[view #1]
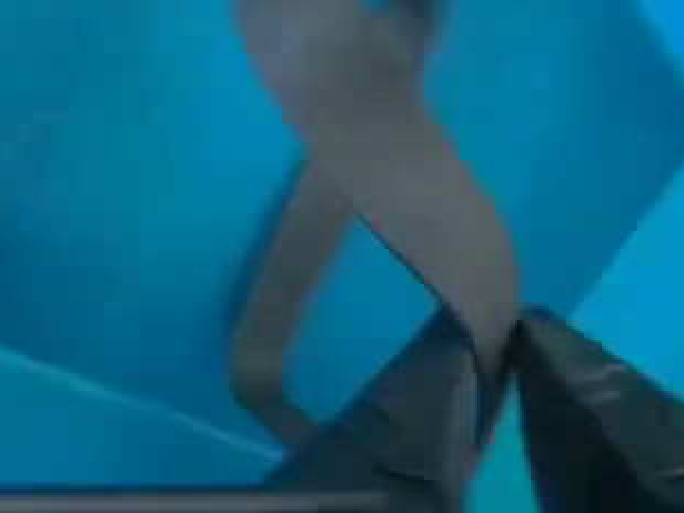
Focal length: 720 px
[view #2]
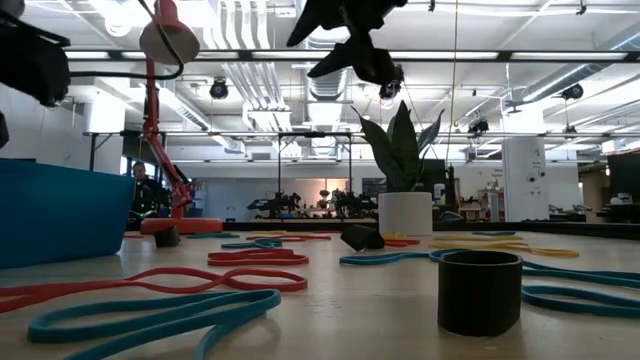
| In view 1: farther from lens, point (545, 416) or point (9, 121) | point (9, 121) |
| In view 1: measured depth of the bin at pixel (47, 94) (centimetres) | 14 |
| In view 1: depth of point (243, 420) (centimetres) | 20 |
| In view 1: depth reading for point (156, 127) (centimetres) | 15 |
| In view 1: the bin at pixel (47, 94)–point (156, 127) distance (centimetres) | 2 |
